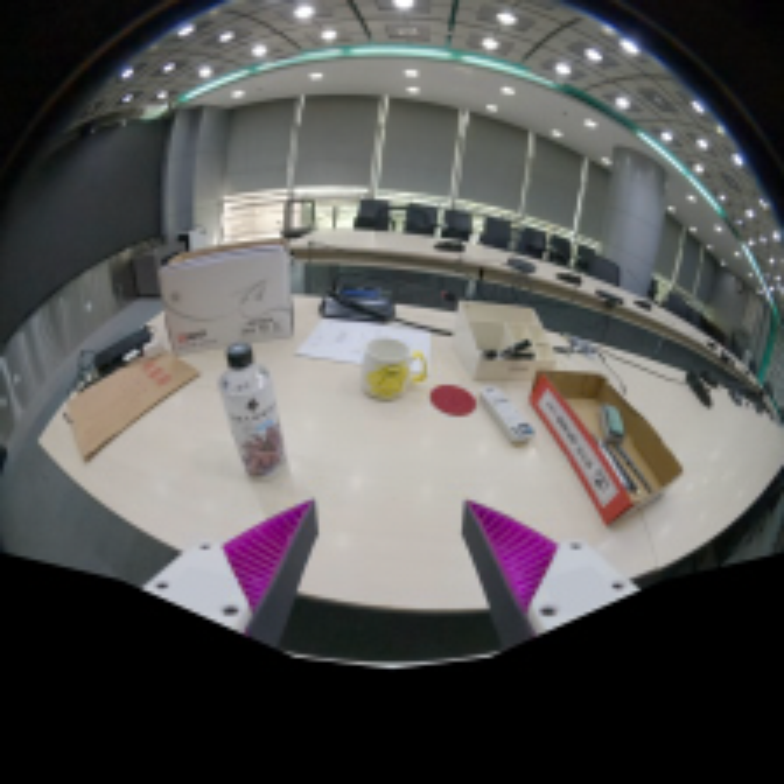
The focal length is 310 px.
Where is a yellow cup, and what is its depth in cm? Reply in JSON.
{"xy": [386, 362], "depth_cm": 53.9}
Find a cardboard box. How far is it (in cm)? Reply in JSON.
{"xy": [215, 299], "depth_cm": 60.2}
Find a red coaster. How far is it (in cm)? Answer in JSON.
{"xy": [456, 400], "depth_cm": 60.4}
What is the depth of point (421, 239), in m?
2.421
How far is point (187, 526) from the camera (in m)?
0.314
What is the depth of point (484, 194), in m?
4.385
